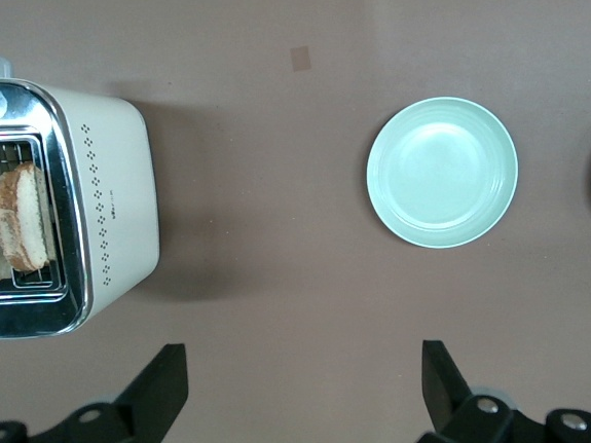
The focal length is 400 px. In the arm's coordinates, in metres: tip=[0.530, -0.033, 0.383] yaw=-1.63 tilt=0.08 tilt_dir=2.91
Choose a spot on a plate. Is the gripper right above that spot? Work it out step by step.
Plate: pixel (442, 171)
Going straight down, the gripper lands at: (328, 199)
Offset right in the picture ≈ 0.154 m
Offset up in the picture ≈ 0.037 m
Picture right, in the arm's axes = (cos(yaw), sin(yaw)) = (cos(-1.63), sin(-1.63)) = (-0.059, -0.998)
Picture up, in the arm's axes = (-sin(yaw), cos(yaw)) = (0.998, -0.059)
Move = offset right × picture right + offset up × picture up = 0.154 × (-0.059, -0.998) + 0.037 × (0.998, -0.059) = (0.028, -0.156) m
Target = tip + move = (0.530, -0.033) + (0.028, -0.156) = (0.558, -0.189) m
Length of the move = √(0.028² + (-0.156)²) = 0.158 m
Lined up (within 0.02 m)? 0.158 ≥ 0.02, so no
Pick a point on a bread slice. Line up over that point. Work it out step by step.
Bread slice: pixel (26, 229)
Going straight down, the gripper lands at: (328, 199)
Offset right in the picture ≈ -0.277 m
Offset up in the picture ≈ 0.008 m (measured parallel to the ground, though from here the point appears below the landing spot)
Picture right, in the arm's axes = (cos(yaw), sin(yaw)) = (cos(-1.63), sin(-1.63)) = (-0.059, -0.998)
Picture up, in the arm's axes = (-sin(yaw), cos(yaw)) = (0.998, -0.059)
Move = offset right × picture right + offset up × picture up = -0.277 × (-0.059, -0.998) + 0.008 × (0.998, -0.059) = (0.024, 0.276) m
Target = tip + move = (0.530, -0.033) + (0.024, 0.276) = (0.554, 0.243) m
Length of the move = √(0.024² + 0.276²) = 0.277 m
Lined up before the move (within 0.02 m)? 0.277 ≥ 0.02, so no
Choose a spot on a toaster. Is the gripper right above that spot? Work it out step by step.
Toaster: pixel (87, 140)
Going straight down, the gripper lands at: (328, 199)
Offset right in the picture ≈ -0.235 m
Offset up in the picture ≈ 0.088 m
Picture right, in the arm's axes = (cos(yaw), sin(yaw)) = (cos(-1.63), sin(-1.63)) = (-0.059, -0.998)
Picture up, in the arm's axes = (-sin(yaw), cos(yaw)) = (0.998, -0.059)
Move = offset right × picture right + offset up × picture up = -0.235 × (-0.059, -0.998) + 0.088 × (0.998, -0.059) = (0.102, 0.229) m
Target = tip + move = (0.530, -0.033) + (0.102, 0.229) = (0.632, 0.196) m
Length of the move = √(0.102² + 0.229²) = 0.251 m
Lined up (within 0.02 m)? 0.251 ≥ 0.02, so no
